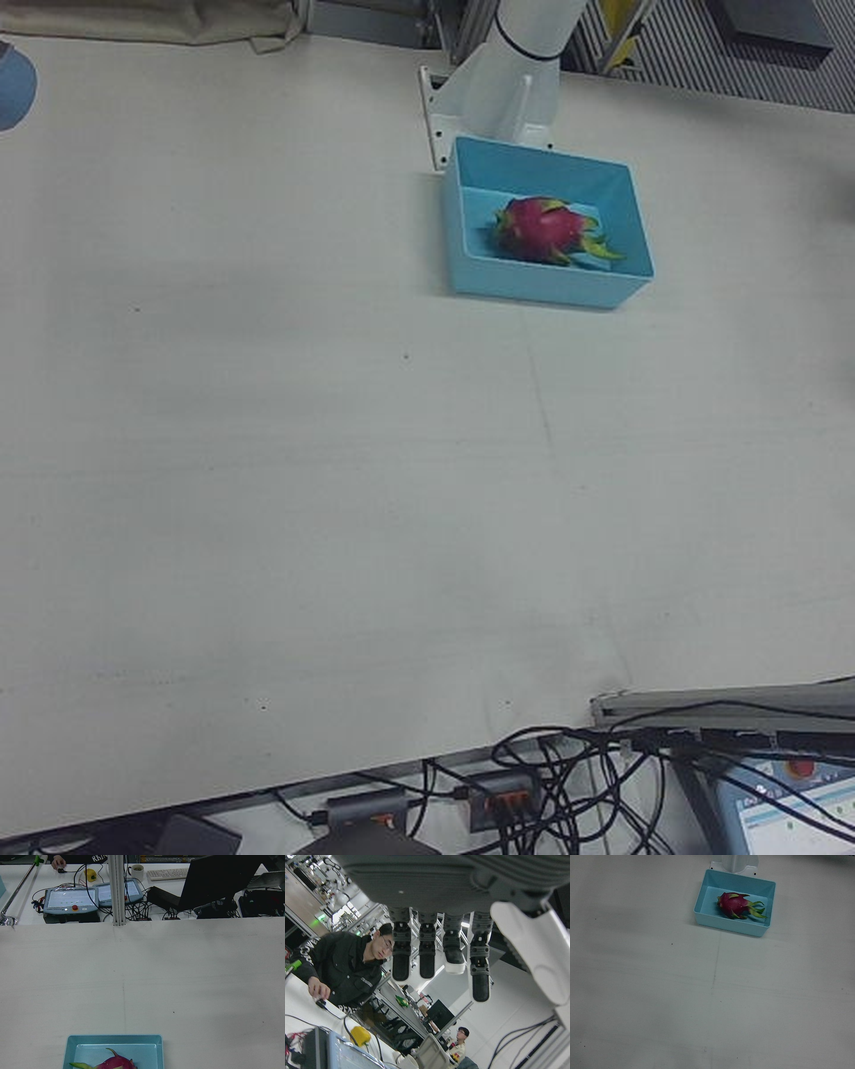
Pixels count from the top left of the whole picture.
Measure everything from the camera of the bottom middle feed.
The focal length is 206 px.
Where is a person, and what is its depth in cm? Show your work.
Pixel: (348, 971)
Edges: (339, 931), (352, 1010)
Span in pixels = √((352 - 339)² + (1010 - 931)²) = 80 px
Real span ≈ 51.7 cm
Depth = focal length × real span / span in pixels = 206 × 51.7 / 80 = 133.1 cm
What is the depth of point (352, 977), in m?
1.329
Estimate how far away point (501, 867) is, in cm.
6.8
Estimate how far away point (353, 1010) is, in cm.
136.4
